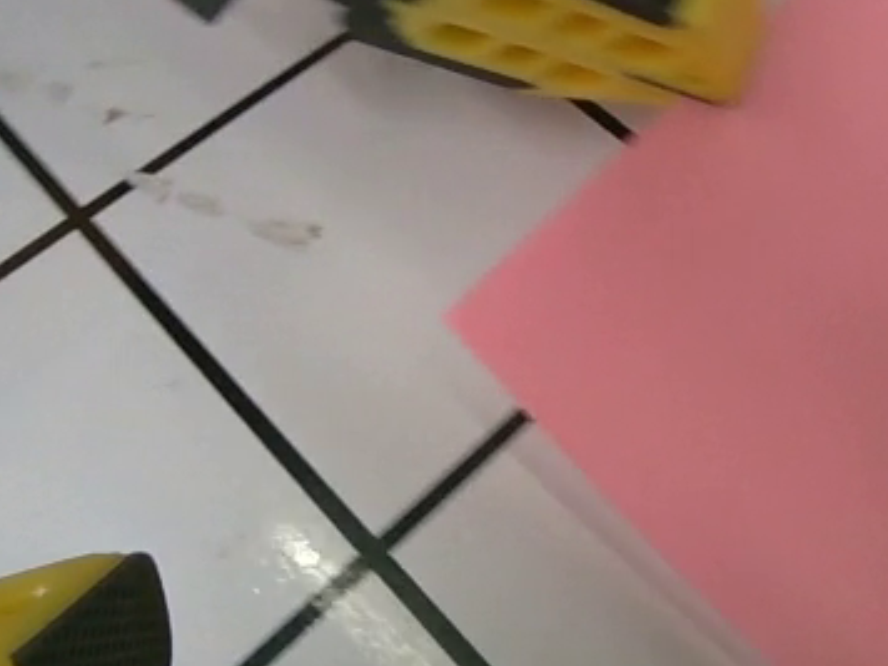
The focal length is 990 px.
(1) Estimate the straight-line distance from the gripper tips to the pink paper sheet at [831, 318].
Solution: It's 10.2cm.
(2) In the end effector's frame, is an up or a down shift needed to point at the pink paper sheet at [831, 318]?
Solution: The gripper should go down.
